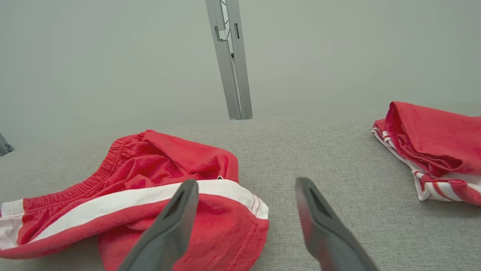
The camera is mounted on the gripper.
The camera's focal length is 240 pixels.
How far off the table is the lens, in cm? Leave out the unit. 19
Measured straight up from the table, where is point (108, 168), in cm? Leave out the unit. 3
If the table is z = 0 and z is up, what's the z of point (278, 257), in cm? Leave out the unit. 0
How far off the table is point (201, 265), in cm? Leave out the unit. 3
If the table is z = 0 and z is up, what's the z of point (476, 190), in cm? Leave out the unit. 3
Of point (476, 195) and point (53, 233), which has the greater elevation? point (53, 233)
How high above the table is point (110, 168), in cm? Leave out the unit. 3
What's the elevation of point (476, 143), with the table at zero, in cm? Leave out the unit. 3
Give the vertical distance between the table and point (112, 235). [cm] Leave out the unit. 4
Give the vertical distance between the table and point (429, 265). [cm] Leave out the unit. 0
